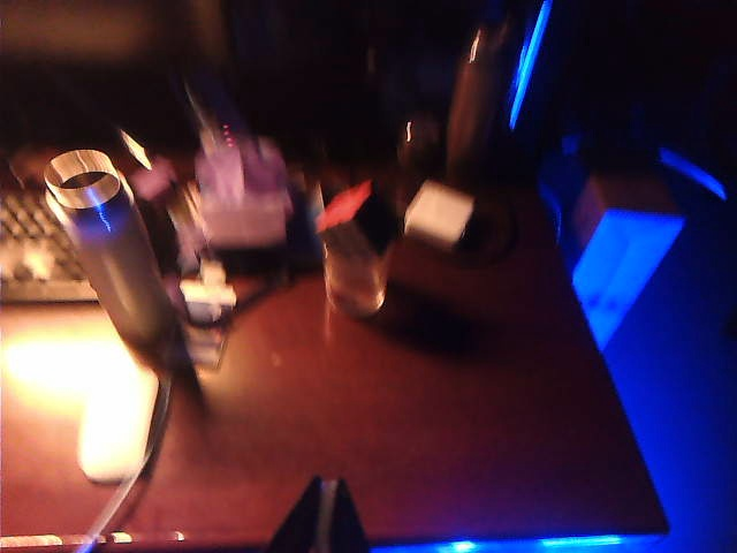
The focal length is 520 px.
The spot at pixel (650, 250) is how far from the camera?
78.8 centimeters.
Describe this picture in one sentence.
A blurry view of a dark reddish-brown desk cluttered with a keyboard, a tall cylinder, a clear container and other small items, with bright blue light glowing on the right.
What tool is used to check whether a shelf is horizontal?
A spirit level
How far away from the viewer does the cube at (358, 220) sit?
53.3 centimeters.
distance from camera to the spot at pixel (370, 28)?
90.1 centimeters.
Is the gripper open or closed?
It looks closed.
